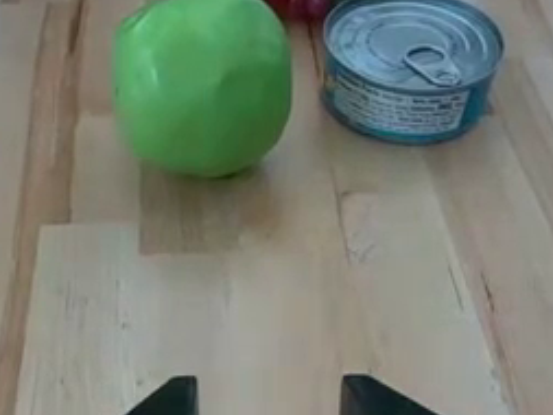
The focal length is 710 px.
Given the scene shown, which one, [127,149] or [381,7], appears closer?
[127,149]

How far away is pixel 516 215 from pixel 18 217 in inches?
8.66

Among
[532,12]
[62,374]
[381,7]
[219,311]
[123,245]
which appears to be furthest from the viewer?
[532,12]

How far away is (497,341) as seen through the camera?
275 millimetres

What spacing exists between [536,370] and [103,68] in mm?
262

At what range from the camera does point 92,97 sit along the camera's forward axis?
0.368m

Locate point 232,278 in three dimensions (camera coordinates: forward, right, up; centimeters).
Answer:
(28.9, -1.8, -2.9)

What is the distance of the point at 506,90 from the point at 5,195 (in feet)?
0.843

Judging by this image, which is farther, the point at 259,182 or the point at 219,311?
the point at 259,182

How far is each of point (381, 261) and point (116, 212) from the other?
0.117m

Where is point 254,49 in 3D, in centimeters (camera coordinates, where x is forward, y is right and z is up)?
(28.6, -0.9, 6.2)

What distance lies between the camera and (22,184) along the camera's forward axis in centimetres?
32.1

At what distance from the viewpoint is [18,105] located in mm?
360

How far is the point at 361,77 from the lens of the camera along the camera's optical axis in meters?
0.337

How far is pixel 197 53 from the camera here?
0.922 ft

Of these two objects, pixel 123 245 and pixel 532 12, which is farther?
pixel 532 12

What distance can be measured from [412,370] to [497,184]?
0.112m

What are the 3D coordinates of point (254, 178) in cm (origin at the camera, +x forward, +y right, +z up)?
(33.1, -1.1, 1.3)

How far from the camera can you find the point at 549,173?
13.48 inches

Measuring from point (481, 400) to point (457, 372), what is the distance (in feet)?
0.044

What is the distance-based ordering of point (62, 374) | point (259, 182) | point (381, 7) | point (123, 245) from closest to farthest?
1. point (62, 374)
2. point (123, 245)
3. point (259, 182)
4. point (381, 7)

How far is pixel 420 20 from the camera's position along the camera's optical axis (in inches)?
14.58

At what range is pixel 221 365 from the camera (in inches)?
10.25
